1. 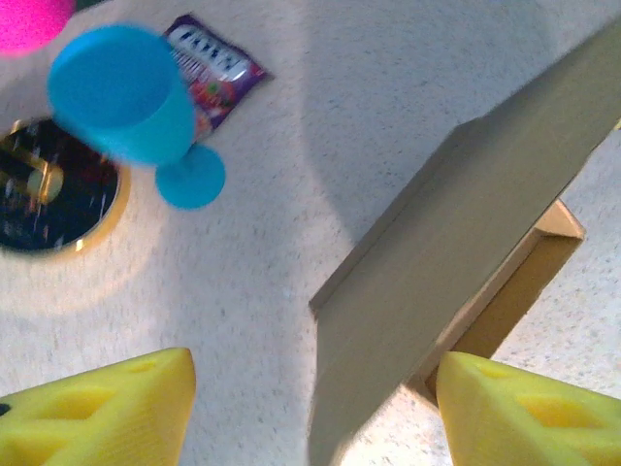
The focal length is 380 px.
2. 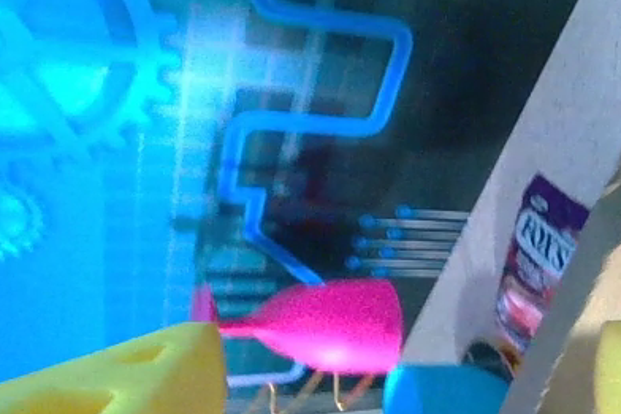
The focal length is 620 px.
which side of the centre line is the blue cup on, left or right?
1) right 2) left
1)
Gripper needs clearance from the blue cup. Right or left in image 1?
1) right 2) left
1)
